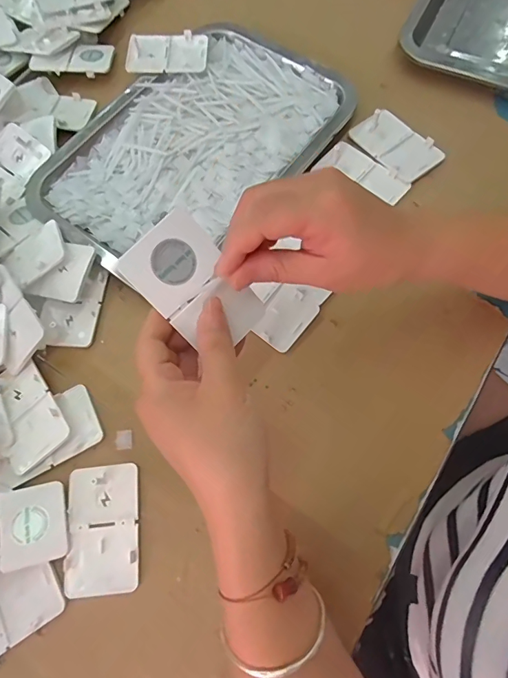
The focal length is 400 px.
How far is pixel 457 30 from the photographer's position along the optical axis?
45.8 centimetres

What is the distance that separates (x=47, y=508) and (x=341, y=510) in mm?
216

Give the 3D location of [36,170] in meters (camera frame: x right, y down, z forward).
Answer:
(-0.215, -0.166, 0.396)

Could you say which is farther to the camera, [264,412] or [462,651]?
[264,412]

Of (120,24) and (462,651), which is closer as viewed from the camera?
(462,651)

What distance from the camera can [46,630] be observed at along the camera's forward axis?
0.28 metres

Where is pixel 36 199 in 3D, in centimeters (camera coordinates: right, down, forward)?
(-21.1, -13.5, 38.7)

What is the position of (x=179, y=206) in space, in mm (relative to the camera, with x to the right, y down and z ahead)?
(-71, -127, 384)

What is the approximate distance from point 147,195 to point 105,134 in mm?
93

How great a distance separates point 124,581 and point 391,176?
40.8 centimetres

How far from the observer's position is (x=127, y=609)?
27.8cm

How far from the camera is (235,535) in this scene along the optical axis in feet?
0.66

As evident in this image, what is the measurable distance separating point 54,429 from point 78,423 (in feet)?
0.06

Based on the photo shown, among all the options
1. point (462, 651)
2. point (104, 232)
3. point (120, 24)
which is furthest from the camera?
point (120, 24)

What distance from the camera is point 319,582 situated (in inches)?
10.84

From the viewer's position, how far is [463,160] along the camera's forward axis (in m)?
0.39

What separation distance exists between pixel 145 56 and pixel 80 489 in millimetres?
445

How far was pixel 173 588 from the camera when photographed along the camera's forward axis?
0.28m

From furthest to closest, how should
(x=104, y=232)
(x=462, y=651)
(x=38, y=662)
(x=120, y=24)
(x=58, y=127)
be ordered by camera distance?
(x=120, y=24) > (x=58, y=127) > (x=104, y=232) > (x=38, y=662) > (x=462, y=651)

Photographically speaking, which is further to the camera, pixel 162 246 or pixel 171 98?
pixel 171 98

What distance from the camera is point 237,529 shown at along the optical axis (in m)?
0.20

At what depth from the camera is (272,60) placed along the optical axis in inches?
17.04

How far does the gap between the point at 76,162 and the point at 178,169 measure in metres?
0.10
